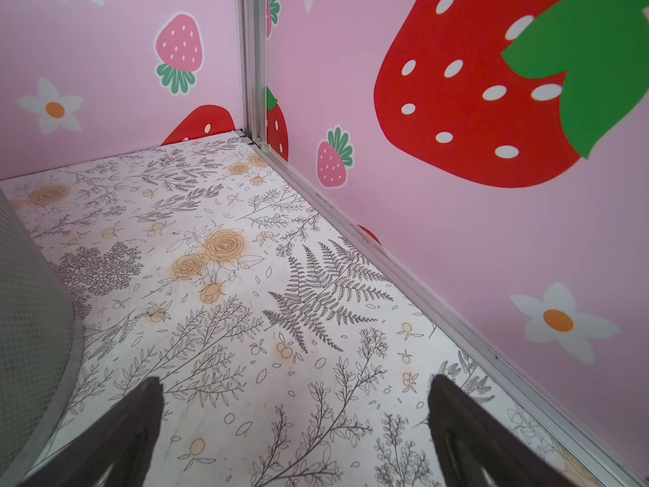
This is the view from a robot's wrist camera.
I want to know how far the surface at (256, 53) is from the surface at (31, 194).
[A] 1.6 inches
[B] 13.8 inches
[C] 3.3 inches
[D] 6.7 inches
Answer: B
Camera distance of the surface at (31, 194)?
[A] 33.9 inches
[B] 59.6 inches
[C] 19.3 inches
[D] 11.0 inches
Answer: D
Does the camera see the surface at (314, 27) at a greater distance than the surface at (235, 273)?
[A] Yes
[B] No
Answer: A
Which one is deeper in the image, the surface at (574, 406) or the surface at (202, 183)?
[A] the surface at (574, 406)
[B] the surface at (202, 183)
Answer: B
From this vantage point, how far off is the surface at (256, 53)?
[A] 11.0 inches
[B] 36.0 inches
[C] 16.3 inches
[D] 24.2 inches
Answer: C
